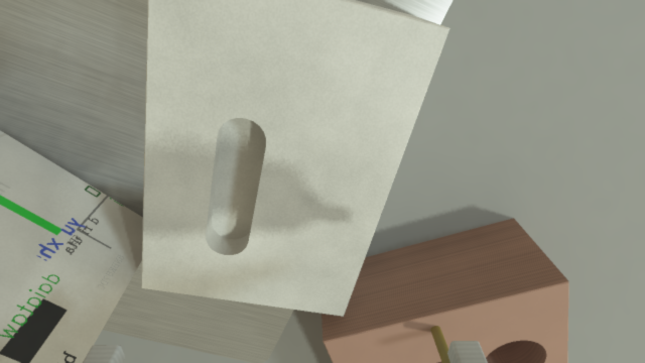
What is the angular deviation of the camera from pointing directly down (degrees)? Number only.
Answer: 28
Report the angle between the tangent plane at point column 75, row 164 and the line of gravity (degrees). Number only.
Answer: 90
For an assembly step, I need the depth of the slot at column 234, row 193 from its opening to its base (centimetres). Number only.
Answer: 1.3
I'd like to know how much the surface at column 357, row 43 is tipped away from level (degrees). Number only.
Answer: 0
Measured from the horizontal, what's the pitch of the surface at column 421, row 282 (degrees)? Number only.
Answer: 90
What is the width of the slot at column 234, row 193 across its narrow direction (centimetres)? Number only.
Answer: 2.0
